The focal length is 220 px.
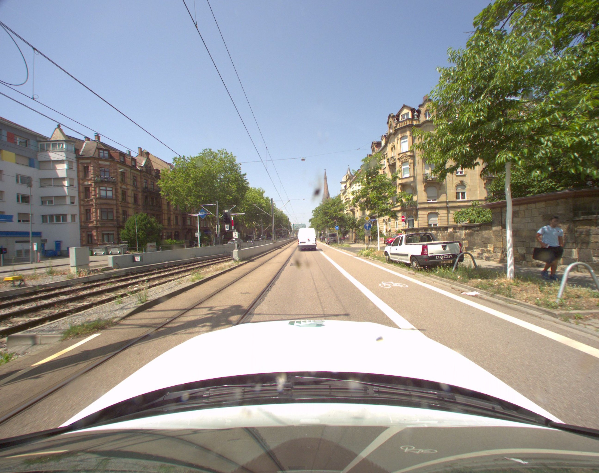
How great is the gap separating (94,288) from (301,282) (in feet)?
28.9

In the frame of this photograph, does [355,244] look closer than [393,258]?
No

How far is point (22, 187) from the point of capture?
32.9 m

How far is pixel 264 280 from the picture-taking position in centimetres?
799

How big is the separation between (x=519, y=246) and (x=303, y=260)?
408 inches

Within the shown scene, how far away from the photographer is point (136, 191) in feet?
142

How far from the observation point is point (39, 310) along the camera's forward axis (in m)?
6.07

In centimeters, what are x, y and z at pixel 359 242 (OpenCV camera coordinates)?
(878, 116, 3538)

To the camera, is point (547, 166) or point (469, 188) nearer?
point (547, 166)

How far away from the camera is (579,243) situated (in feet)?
22.9

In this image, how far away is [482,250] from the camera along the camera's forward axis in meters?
10.8

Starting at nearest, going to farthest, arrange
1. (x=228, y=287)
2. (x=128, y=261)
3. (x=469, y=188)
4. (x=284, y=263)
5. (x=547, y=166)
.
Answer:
1. (x=547, y=166)
2. (x=228, y=287)
3. (x=284, y=263)
4. (x=128, y=261)
5. (x=469, y=188)

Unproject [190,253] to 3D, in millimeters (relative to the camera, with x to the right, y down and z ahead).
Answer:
(-12065, 1984, 23923)

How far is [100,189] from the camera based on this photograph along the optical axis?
3627 cm

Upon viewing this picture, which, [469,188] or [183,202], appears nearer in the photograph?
[469,188]

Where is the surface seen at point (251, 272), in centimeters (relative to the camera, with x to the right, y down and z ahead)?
(-233, 165, 1004)

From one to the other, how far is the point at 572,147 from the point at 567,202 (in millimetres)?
4025

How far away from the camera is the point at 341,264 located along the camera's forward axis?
12304mm

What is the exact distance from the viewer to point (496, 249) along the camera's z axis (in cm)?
995

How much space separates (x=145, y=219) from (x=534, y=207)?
45283mm

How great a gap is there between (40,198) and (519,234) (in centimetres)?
5633

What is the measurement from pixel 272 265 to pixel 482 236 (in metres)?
10.6

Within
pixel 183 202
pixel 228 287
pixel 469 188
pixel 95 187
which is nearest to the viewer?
pixel 228 287
